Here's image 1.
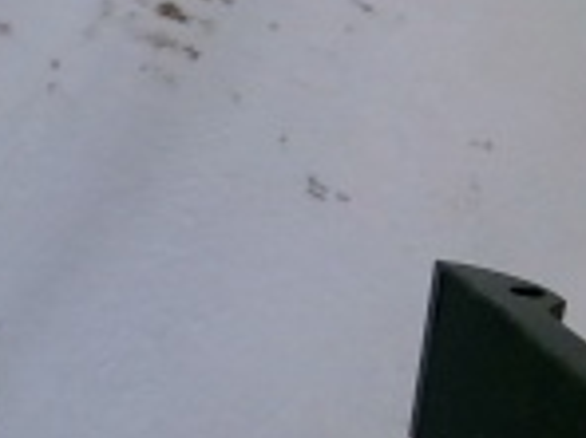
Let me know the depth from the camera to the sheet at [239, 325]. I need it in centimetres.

31.2 cm

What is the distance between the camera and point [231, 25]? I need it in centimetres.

31.1 cm

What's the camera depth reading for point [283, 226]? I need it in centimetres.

31.4 cm

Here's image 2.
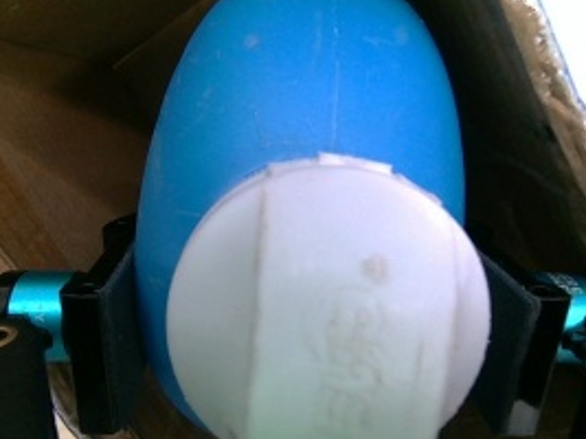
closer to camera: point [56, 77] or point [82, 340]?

point [82, 340]

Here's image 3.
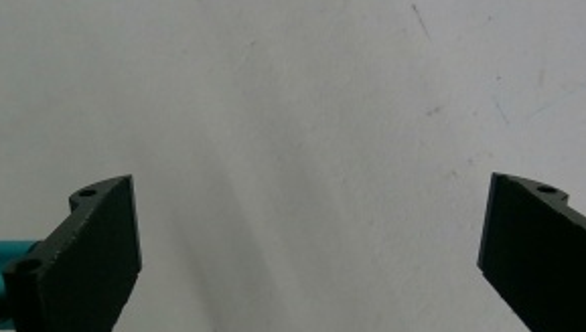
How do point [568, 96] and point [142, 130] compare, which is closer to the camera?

point [142, 130]

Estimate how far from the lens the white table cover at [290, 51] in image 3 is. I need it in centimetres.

18.2 cm

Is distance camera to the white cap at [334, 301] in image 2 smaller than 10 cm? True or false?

true

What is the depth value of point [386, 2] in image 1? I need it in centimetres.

32.0 cm

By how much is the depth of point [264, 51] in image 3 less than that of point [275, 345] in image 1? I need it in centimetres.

13.4 cm

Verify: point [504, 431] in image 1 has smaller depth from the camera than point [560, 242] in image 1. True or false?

true

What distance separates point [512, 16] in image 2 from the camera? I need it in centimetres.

7.1 cm

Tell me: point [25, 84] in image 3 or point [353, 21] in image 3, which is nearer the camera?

point [25, 84] in image 3

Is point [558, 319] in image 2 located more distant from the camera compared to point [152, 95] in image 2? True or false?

false

